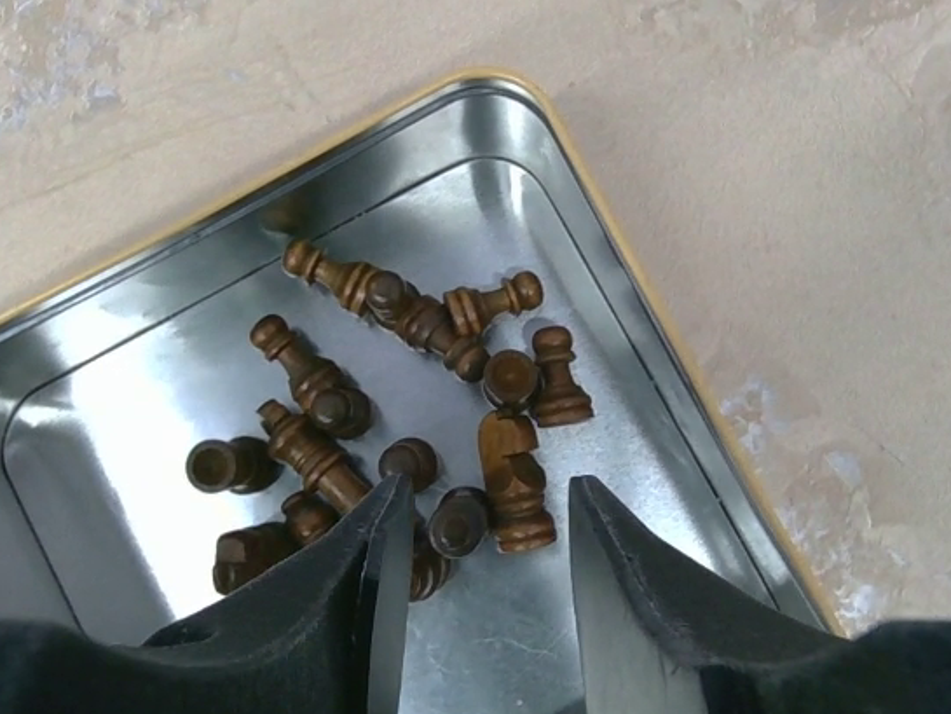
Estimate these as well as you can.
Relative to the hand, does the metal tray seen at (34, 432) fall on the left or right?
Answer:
left
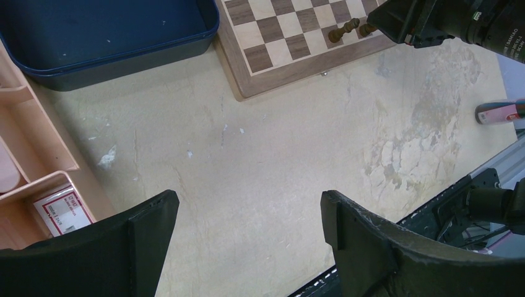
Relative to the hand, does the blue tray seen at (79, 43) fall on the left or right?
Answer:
left
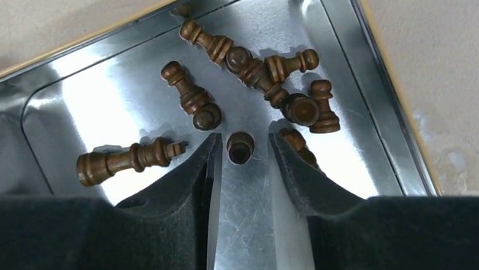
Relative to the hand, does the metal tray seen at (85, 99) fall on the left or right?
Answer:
left
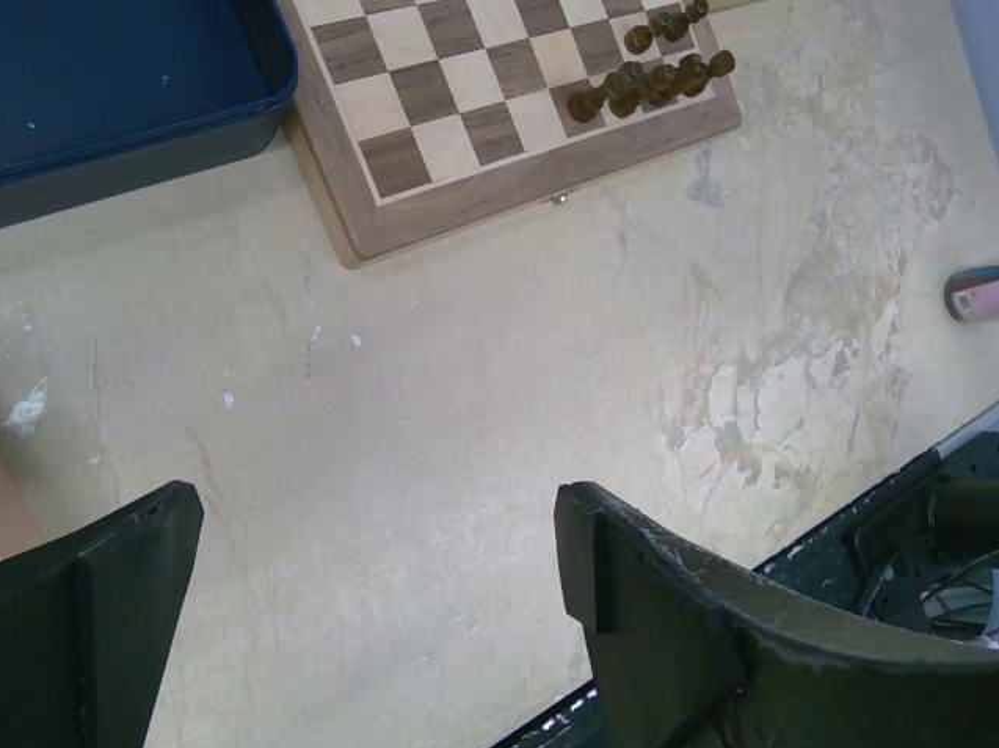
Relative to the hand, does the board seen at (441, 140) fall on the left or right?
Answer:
right
